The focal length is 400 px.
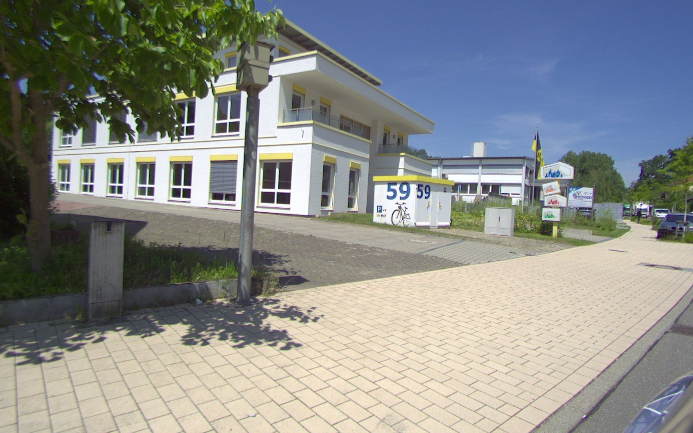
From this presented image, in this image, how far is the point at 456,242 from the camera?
508 inches

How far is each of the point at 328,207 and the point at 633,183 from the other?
68273 millimetres

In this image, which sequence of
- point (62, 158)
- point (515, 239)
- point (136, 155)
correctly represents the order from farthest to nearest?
point (62, 158) → point (136, 155) → point (515, 239)

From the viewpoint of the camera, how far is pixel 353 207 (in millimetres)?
22495

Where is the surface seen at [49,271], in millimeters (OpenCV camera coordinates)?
(-3424, 607, 4536)

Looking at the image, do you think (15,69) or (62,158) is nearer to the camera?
(15,69)

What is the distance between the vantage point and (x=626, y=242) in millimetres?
17334

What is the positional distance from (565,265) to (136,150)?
25579 millimetres

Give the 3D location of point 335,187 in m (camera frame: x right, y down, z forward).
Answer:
(-0.56, -1.41, 20.41)

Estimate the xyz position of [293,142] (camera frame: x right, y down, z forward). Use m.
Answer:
(-2.52, -3.40, 19.08)

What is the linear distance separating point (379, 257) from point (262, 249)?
277 cm

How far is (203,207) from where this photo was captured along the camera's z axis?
21.7 metres

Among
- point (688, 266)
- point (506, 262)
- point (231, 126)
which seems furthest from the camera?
point (231, 126)

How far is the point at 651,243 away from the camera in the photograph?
17.4 meters

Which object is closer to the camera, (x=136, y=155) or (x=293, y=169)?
(x=293, y=169)

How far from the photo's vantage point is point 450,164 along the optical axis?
52.5 meters

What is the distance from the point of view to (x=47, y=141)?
15.1ft

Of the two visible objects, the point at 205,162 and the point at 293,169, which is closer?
the point at 293,169

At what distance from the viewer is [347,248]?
10.1m

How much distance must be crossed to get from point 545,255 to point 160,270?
33.0 ft

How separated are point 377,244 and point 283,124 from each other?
1039 cm

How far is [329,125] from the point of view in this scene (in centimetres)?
1958

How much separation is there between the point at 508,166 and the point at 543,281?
44.7 metres
